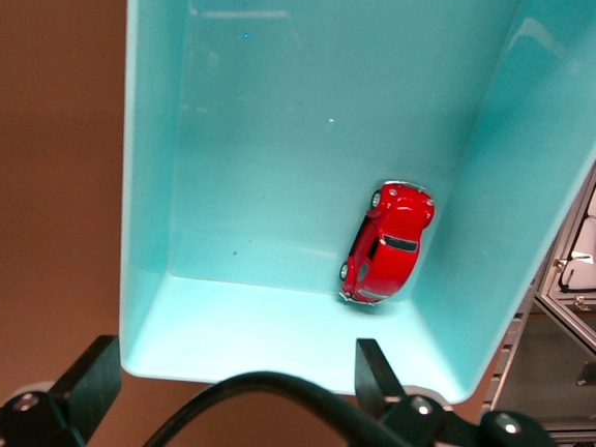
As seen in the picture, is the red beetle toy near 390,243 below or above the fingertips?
above
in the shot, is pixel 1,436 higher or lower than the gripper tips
lower
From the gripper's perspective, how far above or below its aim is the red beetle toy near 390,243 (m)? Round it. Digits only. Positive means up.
0.01
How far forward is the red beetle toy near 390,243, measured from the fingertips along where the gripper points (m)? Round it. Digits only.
0.14
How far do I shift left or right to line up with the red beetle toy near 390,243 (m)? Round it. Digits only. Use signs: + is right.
0.10
